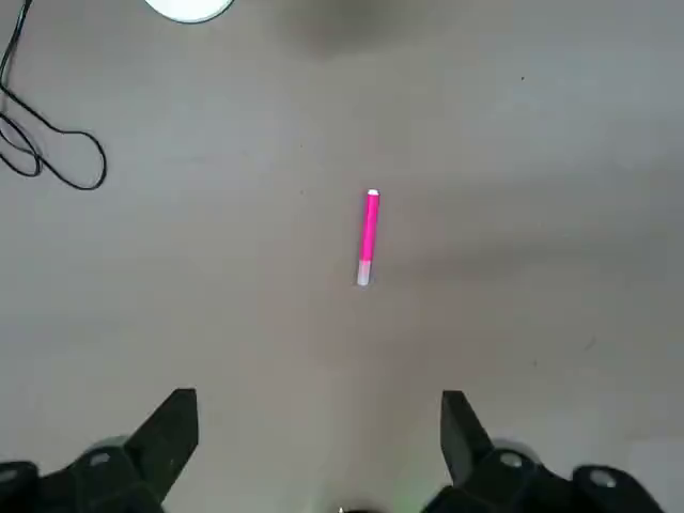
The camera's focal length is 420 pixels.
### Am I supposed to move up or down in my camera frame to point at the pink marker?
Up

### Is the gripper going to be short of the pink marker even after moving 0.2 metres in the direction it points?
Yes

### Estimate how far the pink marker sits to the left or right of the gripper tips.
Right by 0.03 metres

